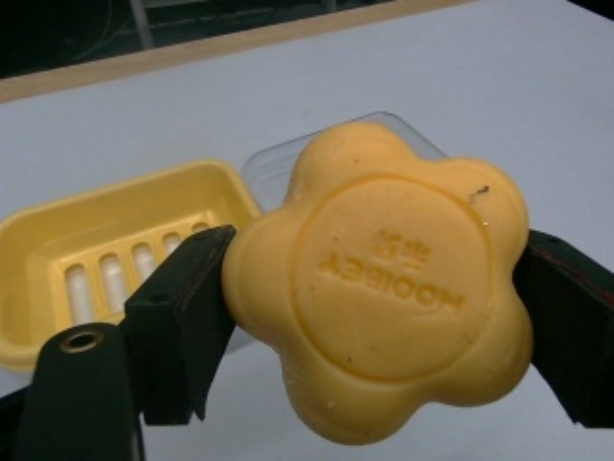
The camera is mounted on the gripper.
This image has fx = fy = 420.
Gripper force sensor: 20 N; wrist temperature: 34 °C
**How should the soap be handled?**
Grip firmly but gently, as it may slip

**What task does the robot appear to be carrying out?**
It appears to be moving a flower-shaped soap to or from a soap dish.

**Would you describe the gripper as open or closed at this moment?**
Partly open, closed around an object

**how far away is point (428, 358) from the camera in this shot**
7.4 cm

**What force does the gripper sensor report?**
20 N

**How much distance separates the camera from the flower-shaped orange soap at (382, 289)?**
7.5 cm

